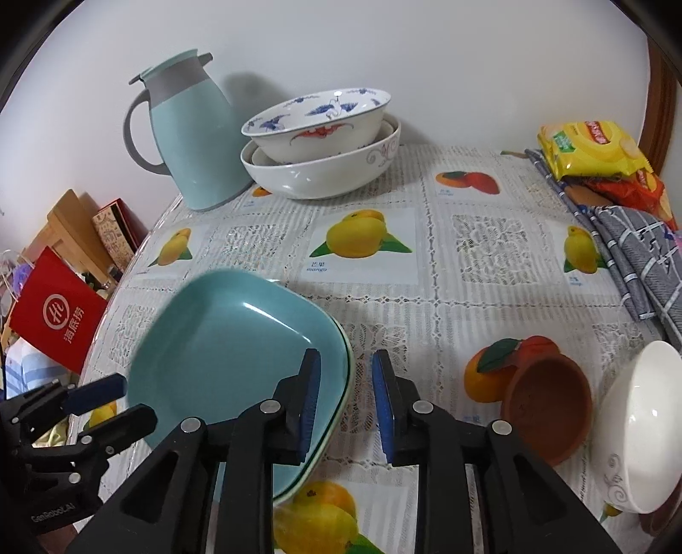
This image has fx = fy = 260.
<question>In terms of distance from the camera, by what margin does the surface at x=474, y=166 exceed the surface at x=181, y=304? A rough figure will do.</question>
<answer>~5 in</answer>
<question>Compute the depth of the surface at x=271, y=426 in camera coordinates. A rough figure will do.</question>
<answer>~3 in</answer>
<question>From the viewpoint of this shot, is the surface at x=478, y=383 under 10 in away? Answer yes or no.</question>
<answer>yes</answer>
<question>Does the camera see the surface at x=318, y=327 at a greater distance than the surface at x=163, y=187? Answer yes or no.</question>
<answer>no</answer>
